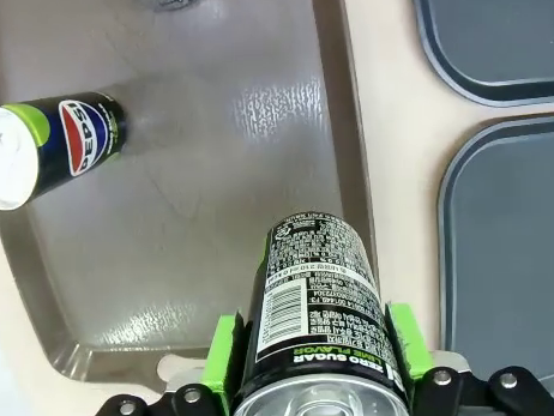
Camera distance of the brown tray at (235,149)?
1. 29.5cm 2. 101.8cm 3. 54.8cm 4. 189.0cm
1.
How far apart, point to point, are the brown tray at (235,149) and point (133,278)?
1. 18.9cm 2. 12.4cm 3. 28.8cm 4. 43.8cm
2.
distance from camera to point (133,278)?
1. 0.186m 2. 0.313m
2.
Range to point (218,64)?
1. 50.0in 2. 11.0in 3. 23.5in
2.
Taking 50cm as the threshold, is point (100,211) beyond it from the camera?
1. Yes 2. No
2.
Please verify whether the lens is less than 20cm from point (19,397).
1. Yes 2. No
2.
